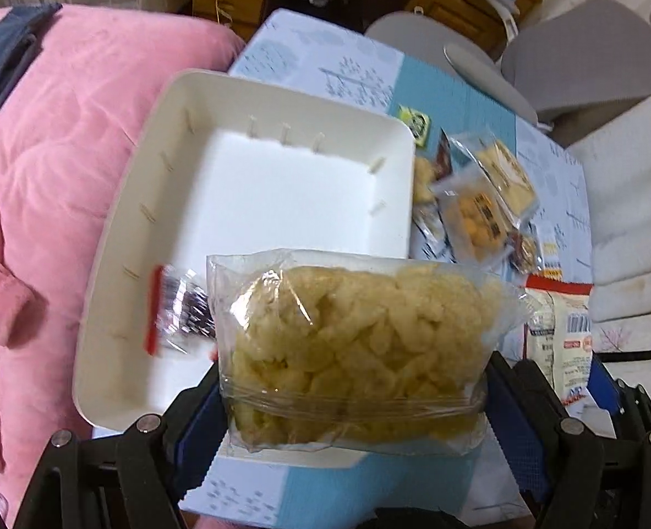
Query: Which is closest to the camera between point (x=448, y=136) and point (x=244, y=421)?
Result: Point (x=244, y=421)
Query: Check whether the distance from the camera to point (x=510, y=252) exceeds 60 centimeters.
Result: No
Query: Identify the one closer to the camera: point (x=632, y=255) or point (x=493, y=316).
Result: Point (x=493, y=316)
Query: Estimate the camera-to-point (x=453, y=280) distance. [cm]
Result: About 9.1 centimeters
